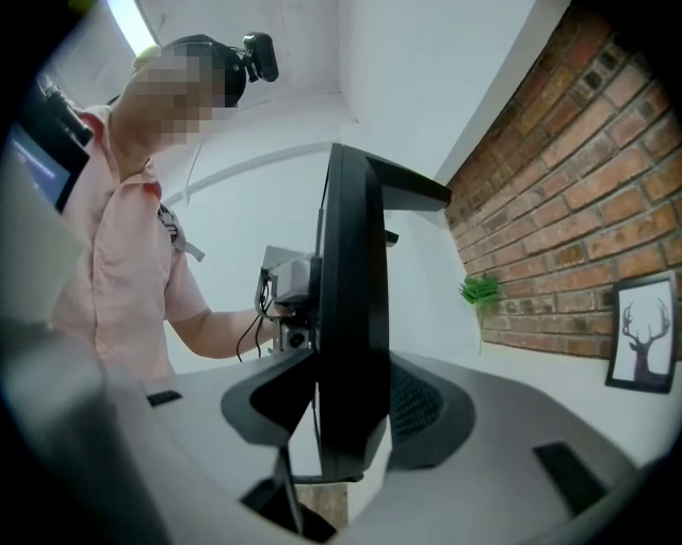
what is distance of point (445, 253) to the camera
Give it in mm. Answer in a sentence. Along the camera's viewing axis, point (445, 253) is 647 mm out.
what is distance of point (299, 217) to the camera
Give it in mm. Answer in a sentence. Along the camera's viewing axis, point (299, 217) is 847 mm out.
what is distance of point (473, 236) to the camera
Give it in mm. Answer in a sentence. Along the camera's viewing axis, point (473, 236) is 530 mm out.
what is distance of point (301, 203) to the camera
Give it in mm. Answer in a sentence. Along the camera's viewing axis, point (301, 203) is 872 mm out.
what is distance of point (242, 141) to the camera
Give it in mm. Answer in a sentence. Along the camera's viewing axis, point (242, 141) is 1002 mm out.
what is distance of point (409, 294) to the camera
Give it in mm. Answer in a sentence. Along the camera's viewing axis, point (409, 294) is 709 mm out.
